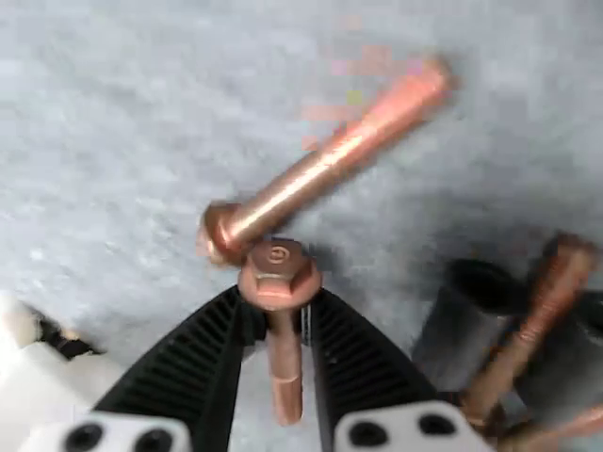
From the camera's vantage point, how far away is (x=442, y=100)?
0.284ft

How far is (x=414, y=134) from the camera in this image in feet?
0.31

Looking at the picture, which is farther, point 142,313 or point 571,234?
point 142,313

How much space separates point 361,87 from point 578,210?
2.25 inches

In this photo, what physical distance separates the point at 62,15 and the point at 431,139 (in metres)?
0.09

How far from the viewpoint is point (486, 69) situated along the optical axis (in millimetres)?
82

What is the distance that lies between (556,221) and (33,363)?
8.23 inches

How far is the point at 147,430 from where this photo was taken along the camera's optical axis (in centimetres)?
7.2

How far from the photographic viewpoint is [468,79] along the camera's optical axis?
0.08m

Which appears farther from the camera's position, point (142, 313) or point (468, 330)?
point (142, 313)

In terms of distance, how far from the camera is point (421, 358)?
121 mm

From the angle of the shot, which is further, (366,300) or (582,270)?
(366,300)

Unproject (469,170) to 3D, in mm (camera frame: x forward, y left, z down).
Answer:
(96, -41, -11)

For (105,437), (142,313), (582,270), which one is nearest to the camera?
(105,437)

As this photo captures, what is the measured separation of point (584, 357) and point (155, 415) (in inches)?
3.71

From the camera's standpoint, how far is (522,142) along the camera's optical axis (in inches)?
3.52

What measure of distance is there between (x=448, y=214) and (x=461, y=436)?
0.05m

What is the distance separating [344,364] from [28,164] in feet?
0.36

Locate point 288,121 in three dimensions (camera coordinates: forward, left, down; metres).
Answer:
(0.100, 0.000, -0.023)

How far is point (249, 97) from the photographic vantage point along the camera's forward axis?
0.324 ft

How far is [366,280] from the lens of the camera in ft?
0.42

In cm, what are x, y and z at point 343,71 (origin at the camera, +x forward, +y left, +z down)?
(9.0, -1.1, -3.1)

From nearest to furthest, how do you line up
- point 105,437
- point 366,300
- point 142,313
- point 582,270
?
1. point 105,437
2. point 582,270
3. point 366,300
4. point 142,313
